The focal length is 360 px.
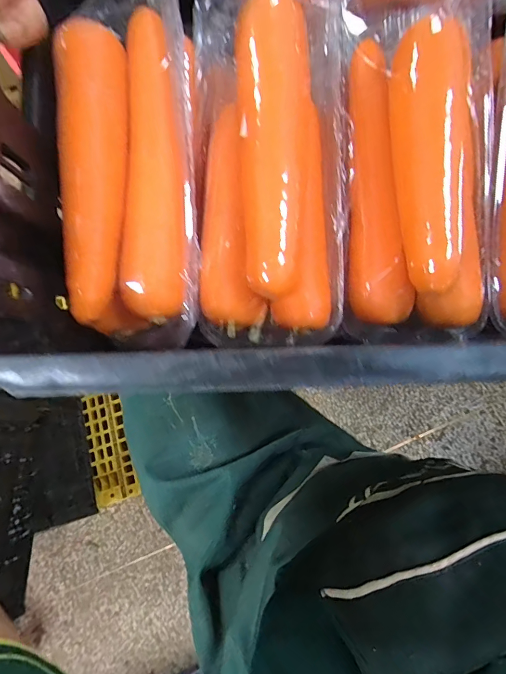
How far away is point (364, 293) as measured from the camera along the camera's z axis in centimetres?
23.3

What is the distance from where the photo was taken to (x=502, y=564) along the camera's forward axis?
0.208 meters

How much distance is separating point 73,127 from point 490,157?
0.247m

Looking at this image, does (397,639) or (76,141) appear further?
(76,141)

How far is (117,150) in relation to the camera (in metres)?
0.209

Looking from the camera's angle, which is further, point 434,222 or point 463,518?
point 463,518

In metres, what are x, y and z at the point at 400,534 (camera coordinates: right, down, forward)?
(0.096, 0.127, 0.237)

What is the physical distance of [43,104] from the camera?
0.649 feet

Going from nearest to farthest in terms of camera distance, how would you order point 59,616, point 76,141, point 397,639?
point 397,639 < point 76,141 < point 59,616

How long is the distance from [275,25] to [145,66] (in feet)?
0.257

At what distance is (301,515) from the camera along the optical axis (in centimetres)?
38.6

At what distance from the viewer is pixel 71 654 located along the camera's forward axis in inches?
48.26

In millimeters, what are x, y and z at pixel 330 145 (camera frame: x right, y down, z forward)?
(50, -123, 226)

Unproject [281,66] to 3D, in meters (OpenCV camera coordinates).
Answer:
(0.016, -0.151, 0.197)

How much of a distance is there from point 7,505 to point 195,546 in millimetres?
476

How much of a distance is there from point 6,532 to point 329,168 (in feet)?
2.805

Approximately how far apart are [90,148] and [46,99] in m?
0.032

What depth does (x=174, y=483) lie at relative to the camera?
469mm

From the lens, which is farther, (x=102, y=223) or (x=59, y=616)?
(x=59, y=616)

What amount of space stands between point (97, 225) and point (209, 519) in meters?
0.382

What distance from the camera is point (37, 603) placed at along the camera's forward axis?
1.273 meters

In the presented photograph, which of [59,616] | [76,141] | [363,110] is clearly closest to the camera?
[76,141]

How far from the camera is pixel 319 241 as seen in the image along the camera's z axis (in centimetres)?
22.9
